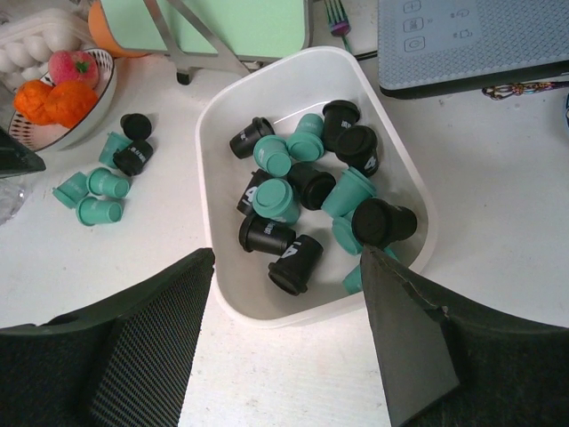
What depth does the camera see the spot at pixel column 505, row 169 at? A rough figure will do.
about 28 centimetres
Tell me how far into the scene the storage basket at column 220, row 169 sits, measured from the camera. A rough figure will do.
about 35 centimetres
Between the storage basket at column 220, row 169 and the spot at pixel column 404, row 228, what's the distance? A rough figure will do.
about 19 centimetres
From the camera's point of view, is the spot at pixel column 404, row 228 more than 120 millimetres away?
yes
